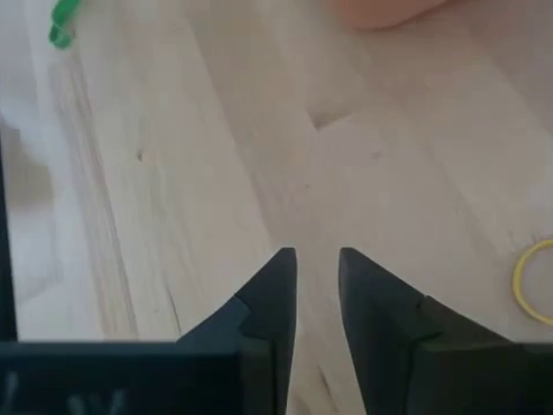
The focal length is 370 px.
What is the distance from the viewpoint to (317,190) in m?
0.198

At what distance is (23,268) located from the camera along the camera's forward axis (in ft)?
0.844

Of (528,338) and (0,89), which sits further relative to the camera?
(0,89)

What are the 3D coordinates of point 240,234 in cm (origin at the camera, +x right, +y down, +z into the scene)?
(-2.0, 1.5, 20.6)

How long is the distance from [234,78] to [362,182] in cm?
10.9

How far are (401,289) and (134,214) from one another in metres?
0.196

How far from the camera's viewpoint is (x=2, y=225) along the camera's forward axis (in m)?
0.278

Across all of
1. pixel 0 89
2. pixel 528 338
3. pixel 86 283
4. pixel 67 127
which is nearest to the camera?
pixel 528 338

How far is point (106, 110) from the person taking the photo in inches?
10.64

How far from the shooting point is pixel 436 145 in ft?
0.597

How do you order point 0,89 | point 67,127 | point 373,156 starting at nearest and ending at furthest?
1. point 373,156
2. point 67,127
3. point 0,89

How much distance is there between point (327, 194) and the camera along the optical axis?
0.639 feet

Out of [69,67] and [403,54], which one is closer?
[403,54]

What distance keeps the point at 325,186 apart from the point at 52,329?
0.190m

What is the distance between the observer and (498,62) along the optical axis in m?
0.182

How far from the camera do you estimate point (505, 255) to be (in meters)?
0.159

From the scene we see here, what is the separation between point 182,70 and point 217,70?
2.8cm

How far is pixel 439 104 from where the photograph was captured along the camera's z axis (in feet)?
0.614

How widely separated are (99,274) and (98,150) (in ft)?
0.288

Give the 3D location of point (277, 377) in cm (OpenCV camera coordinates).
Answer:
(0.0, 3.0, 6.7)

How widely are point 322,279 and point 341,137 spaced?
2.99 inches

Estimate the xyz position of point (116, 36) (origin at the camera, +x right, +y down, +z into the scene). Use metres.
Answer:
(-0.123, -0.132, 0.289)

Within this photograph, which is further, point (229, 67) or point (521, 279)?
point (229, 67)
